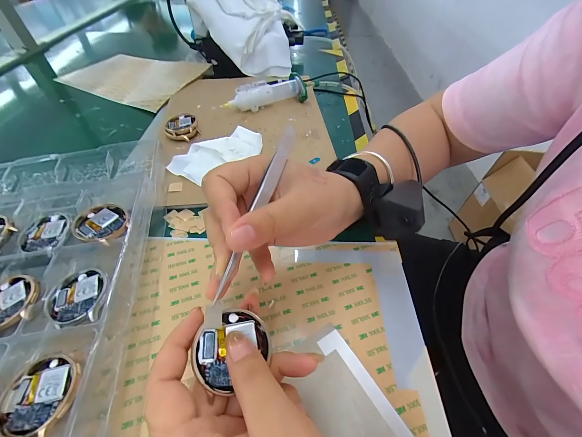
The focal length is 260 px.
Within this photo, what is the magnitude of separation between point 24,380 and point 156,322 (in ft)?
0.263

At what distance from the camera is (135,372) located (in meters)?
0.197

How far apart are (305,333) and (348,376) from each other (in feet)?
0.144

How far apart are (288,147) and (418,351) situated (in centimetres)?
27.9

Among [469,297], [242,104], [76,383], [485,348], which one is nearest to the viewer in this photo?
[76,383]

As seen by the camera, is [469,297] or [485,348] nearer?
[485,348]

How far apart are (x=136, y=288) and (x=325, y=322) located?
173 mm

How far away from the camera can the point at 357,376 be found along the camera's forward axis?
0.197m

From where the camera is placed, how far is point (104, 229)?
0.789ft

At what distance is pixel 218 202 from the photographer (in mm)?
157

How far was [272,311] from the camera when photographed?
22.9 centimetres

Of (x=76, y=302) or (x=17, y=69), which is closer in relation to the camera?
(x=76, y=302)

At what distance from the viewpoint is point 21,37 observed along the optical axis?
2.019 feet

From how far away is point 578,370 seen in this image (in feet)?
0.516

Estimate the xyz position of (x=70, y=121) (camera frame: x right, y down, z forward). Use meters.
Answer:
(-0.372, -0.163, 0.444)

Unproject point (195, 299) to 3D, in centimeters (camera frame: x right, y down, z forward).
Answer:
(-8.5, 7.3, 23.5)

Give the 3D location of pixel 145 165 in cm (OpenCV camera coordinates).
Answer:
(-18.3, -6.7, 33.1)

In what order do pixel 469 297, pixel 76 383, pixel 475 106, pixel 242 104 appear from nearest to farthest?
pixel 76 383
pixel 475 106
pixel 469 297
pixel 242 104

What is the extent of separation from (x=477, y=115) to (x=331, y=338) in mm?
249

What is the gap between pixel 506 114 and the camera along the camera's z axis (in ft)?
0.774

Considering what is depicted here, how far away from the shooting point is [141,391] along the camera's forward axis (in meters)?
0.190

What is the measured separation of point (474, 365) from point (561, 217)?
22.7 cm
